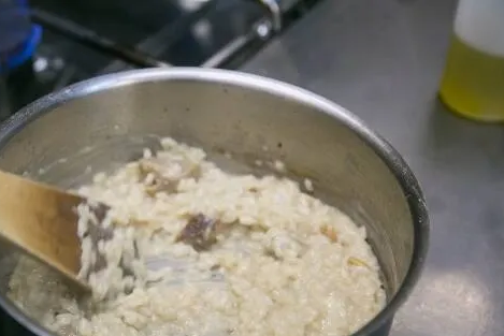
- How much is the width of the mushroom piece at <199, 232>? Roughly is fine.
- 2 cm
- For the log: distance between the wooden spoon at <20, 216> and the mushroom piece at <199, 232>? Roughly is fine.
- 12 cm
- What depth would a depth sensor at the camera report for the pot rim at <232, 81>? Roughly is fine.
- 76 cm
